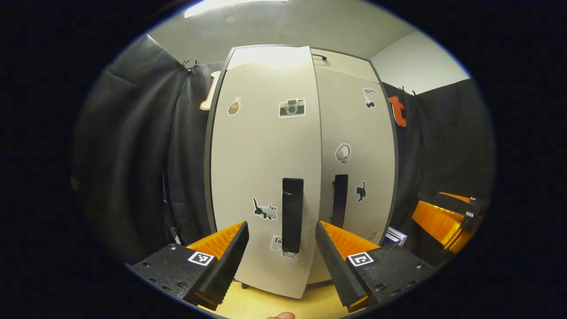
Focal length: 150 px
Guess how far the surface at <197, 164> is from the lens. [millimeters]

approx. 625mm

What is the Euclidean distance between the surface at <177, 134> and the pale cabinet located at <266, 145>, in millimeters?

approx. 701mm

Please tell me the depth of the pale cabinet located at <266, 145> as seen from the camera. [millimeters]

approx. 172mm

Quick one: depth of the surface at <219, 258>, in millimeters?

approx. 65mm

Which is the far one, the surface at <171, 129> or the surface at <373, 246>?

the surface at <171, 129>

